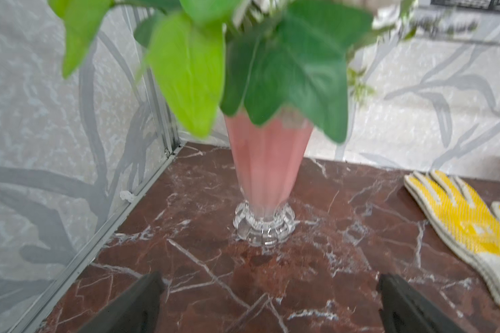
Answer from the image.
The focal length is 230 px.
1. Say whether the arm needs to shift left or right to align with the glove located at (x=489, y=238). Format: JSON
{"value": "right"}
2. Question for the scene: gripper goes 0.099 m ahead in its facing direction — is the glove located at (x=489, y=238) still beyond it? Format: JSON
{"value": true}
